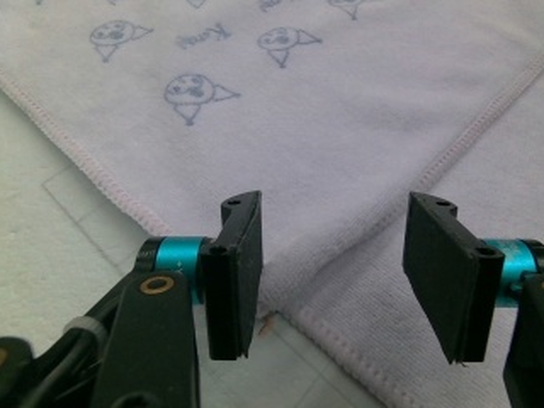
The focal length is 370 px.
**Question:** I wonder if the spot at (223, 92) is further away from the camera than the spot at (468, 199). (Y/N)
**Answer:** Y

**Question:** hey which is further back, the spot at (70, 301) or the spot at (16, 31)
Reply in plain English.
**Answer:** The spot at (16, 31) is the farther one.

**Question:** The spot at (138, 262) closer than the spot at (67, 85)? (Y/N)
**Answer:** Y

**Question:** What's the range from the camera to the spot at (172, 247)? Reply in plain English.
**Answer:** The spot at (172, 247) sits about 0.081 meters away.

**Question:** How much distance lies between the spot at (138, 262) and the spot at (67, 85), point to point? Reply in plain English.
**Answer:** roughly 0.132 meters

